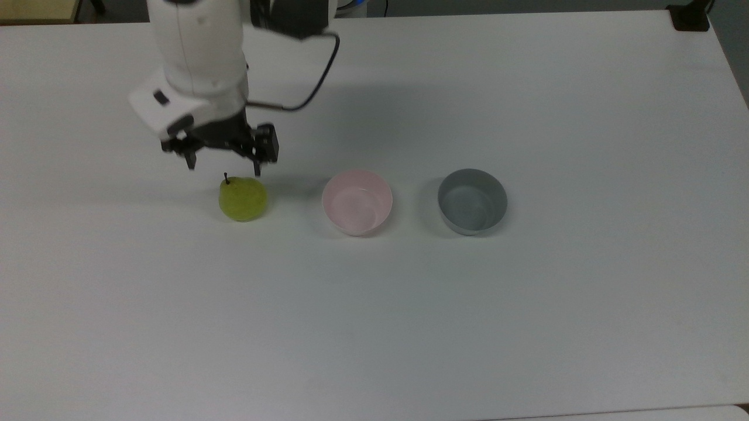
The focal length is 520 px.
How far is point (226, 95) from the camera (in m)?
0.57
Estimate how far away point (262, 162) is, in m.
0.74
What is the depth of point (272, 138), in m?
0.71
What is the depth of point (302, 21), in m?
0.55
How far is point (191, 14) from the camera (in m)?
0.47
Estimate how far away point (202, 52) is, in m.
0.50
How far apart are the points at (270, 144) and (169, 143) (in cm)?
13.6
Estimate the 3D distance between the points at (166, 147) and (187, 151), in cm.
2.7
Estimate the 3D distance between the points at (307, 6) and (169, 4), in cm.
14.0
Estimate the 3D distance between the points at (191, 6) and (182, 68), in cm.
8.1
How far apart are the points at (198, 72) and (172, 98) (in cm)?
5.7
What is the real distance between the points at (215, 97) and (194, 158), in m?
0.22
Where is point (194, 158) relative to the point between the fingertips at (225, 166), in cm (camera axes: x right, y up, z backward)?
-4.1, 1.1, 1.2
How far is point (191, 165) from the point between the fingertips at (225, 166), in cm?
4.8
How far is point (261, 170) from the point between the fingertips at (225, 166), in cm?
5.6
